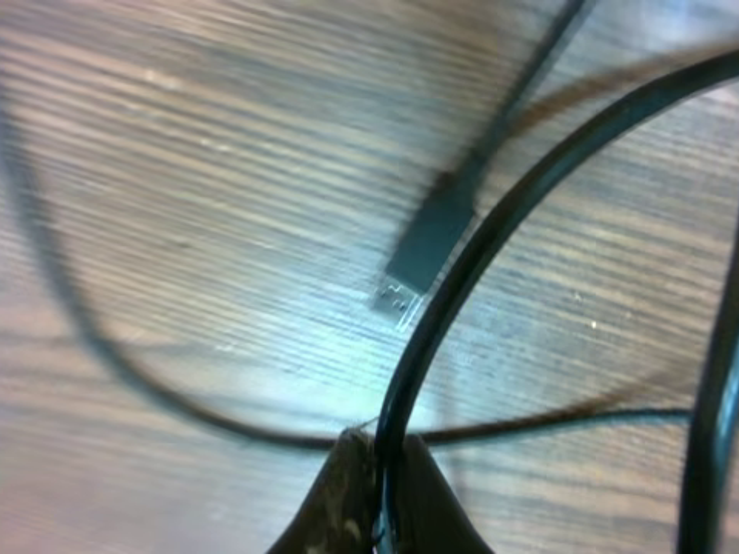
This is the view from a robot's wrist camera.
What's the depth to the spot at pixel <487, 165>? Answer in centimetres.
The camera is 12.0 cm from the spot at pixel <487, 165>.
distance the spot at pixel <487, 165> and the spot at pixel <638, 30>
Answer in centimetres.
roughly 4.2 cm
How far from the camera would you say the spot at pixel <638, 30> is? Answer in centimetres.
Close to 10.1 cm.
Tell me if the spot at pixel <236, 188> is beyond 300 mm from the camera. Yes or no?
No
